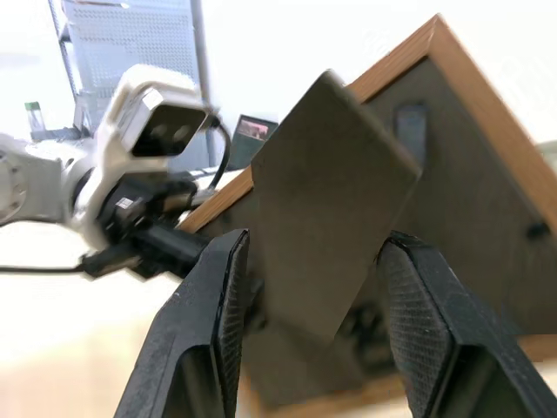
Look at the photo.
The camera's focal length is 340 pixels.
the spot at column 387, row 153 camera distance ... 8.3 cm
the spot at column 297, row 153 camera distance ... 9.8 cm
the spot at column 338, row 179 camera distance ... 9.2 cm
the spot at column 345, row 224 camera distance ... 9.5 cm
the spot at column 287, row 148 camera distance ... 9.9 cm
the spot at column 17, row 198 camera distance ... 22.1 cm
